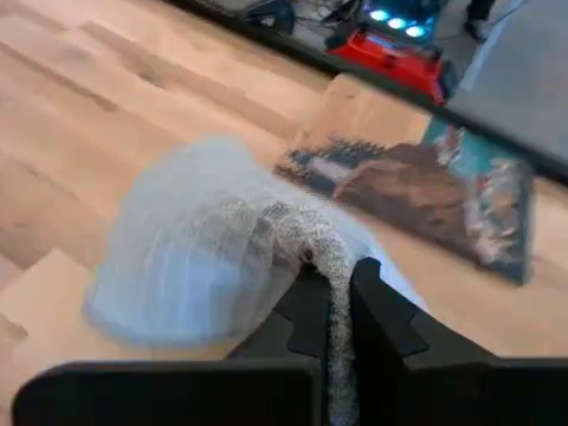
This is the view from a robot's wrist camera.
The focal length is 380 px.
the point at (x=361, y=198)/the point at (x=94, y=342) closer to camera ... the point at (x=94, y=342)
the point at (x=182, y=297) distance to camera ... 0.224 m
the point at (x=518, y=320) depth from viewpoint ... 0.279 m
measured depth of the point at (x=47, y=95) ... 0.327 m
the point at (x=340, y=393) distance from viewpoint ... 0.083 m
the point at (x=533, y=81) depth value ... 2.452 m
